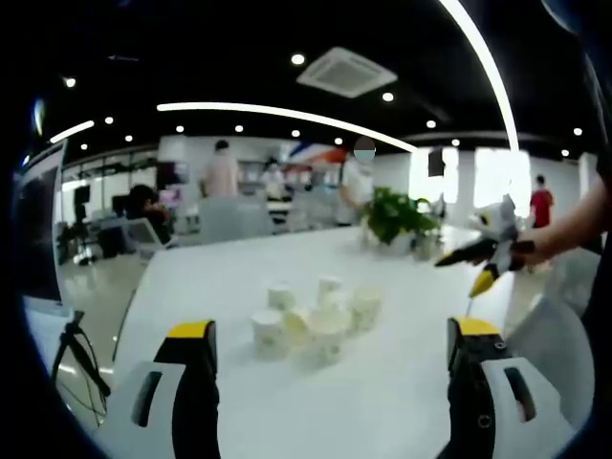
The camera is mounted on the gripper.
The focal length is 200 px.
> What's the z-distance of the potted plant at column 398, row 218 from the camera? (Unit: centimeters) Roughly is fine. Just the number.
83
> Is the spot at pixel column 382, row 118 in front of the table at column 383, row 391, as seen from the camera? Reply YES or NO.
NO
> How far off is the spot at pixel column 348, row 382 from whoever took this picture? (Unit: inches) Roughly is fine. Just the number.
10
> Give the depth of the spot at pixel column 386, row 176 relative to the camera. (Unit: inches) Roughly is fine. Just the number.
232
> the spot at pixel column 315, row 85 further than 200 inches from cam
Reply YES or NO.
NO
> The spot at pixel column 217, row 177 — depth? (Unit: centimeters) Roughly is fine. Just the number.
208
